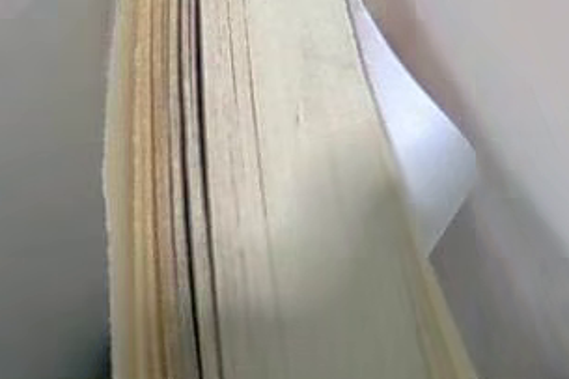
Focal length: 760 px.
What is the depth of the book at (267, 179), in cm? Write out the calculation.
Actual size ≈ 2.7 cm
Endpoints: (108, 225), (391, 145)
Size in the image = √((391 - 108)² + (225 - 145)²) = 294 px
Depth = focal length × actual size / size in the image = 760 × 2.7 / 294 = 7.0 cm
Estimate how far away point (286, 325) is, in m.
0.061
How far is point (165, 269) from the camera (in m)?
0.063
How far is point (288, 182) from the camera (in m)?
0.067
